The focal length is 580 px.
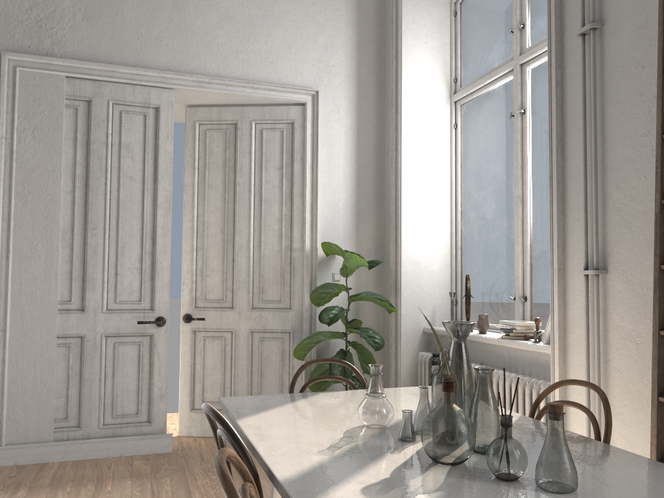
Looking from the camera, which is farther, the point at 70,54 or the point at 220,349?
the point at 220,349

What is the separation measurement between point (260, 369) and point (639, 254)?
3.18m

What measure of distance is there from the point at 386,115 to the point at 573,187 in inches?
97.5

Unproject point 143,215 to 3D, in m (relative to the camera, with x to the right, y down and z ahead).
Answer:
(-1.45, -0.30, 4.44)

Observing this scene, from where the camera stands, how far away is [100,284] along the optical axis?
431 cm

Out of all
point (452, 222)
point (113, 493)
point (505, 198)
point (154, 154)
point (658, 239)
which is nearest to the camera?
point (658, 239)

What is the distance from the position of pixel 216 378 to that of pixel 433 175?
2.50m

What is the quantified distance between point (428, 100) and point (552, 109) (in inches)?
76.4

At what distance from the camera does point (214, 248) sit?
4.90 m

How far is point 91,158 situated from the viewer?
170 inches

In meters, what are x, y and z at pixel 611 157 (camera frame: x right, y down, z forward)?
(1.28, -0.44, 2.63)

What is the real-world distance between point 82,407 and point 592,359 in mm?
3472

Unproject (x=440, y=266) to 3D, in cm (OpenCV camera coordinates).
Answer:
(91, 10, 480)

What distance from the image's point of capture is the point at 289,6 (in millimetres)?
4867

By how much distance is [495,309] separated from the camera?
4302 millimetres

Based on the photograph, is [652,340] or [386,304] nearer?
[652,340]

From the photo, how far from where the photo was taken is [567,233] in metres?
2.89

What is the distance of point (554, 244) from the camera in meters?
2.97

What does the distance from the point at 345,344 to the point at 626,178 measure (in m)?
2.85

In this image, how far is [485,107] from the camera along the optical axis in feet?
14.8

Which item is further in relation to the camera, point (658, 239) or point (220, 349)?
point (220, 349)

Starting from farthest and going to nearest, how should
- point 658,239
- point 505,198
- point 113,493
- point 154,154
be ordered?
point 154,154 > point 505,198 > point 113,493 > point 658,239

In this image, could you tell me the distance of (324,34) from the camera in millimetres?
4958
